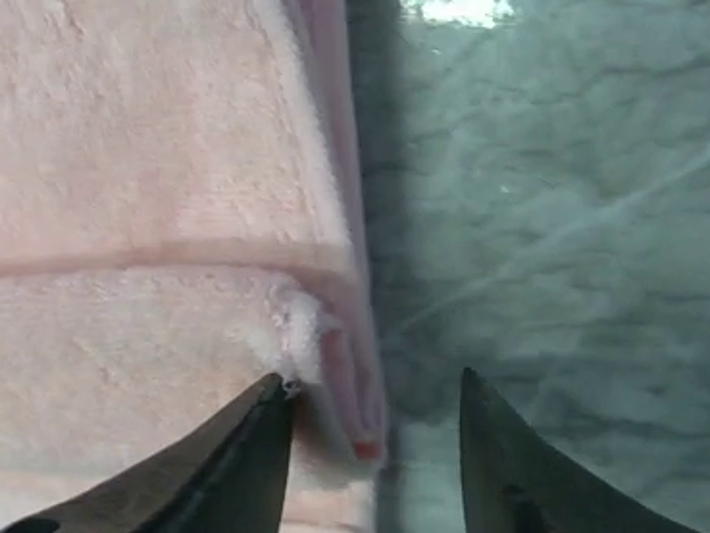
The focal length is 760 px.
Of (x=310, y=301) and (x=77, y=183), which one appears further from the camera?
(x=77, y=183)

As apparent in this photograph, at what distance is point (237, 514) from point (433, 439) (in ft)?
0.27

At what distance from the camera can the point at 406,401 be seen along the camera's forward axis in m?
0.17

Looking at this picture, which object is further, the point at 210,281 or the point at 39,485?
the point at 39,485

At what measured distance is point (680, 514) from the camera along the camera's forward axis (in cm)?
15.4

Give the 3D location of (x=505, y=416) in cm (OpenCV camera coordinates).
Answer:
(2.3, 2.3, 11.6)

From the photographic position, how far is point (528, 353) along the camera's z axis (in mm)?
159

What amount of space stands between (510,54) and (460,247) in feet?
0.13

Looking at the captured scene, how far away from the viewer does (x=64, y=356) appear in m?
0.17

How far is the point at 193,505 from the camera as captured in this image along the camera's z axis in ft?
0.28

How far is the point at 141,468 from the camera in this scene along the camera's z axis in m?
0.10

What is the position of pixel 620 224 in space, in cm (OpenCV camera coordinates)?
(5.2, -0.8, 14.6)

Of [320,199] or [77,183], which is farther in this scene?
[77,183]

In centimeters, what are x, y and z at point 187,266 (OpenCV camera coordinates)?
(-3.5, 0.0, 15.9)

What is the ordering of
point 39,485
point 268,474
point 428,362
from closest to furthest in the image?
1. point 268,474
2. point 428,362
3. point 39,485

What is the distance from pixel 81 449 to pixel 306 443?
2.13 inches

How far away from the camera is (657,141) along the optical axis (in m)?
0.14

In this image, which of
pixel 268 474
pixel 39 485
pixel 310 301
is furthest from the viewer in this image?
pixel 39 485

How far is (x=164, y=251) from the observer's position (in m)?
0.17

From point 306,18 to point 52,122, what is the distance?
0.209 ft

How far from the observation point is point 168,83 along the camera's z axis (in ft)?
0.50

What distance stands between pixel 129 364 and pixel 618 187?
106mm

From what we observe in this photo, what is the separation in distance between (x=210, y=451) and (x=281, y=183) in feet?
0.21
